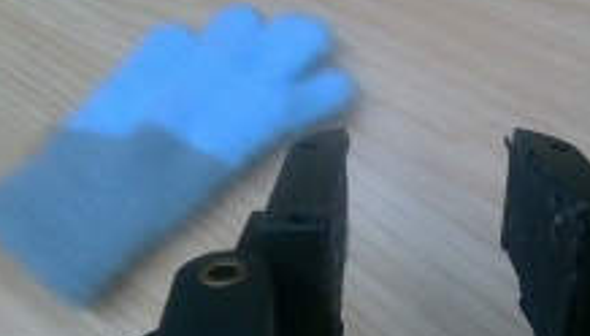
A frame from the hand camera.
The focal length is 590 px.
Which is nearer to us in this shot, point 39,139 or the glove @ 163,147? glove @ 163,147
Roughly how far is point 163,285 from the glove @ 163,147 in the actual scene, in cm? 4
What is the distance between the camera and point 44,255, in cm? 18
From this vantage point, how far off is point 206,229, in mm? 198
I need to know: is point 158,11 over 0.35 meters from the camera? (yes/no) No
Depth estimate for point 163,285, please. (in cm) 19
